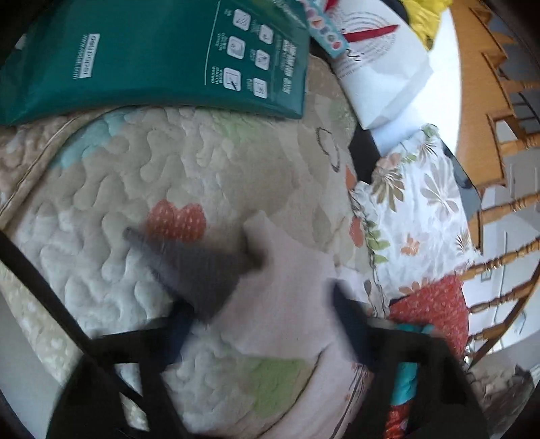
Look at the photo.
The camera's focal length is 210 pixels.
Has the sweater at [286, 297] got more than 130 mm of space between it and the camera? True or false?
true
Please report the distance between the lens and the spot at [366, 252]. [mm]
480 mm
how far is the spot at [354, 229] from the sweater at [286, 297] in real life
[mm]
309 mm
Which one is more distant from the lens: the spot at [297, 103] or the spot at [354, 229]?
the spot at [354, 229]
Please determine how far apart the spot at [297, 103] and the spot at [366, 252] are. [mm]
398 mm
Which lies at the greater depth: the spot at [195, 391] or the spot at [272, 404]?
the spot at [272, 404]
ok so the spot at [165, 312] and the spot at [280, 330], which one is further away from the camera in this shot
the spot at [280, 330]
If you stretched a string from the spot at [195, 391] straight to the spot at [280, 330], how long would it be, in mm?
100 mm
